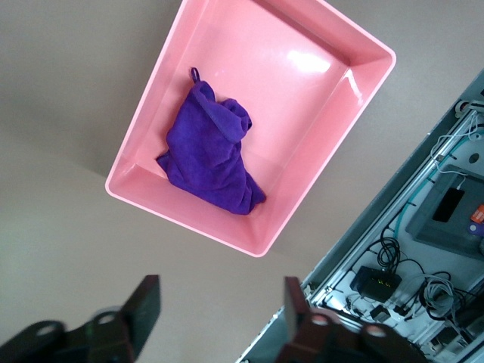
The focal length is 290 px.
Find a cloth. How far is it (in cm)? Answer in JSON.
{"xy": [202, 162], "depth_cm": 45.1}
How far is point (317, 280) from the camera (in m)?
1.497
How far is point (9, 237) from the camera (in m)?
0.502
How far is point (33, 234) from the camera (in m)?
0.504
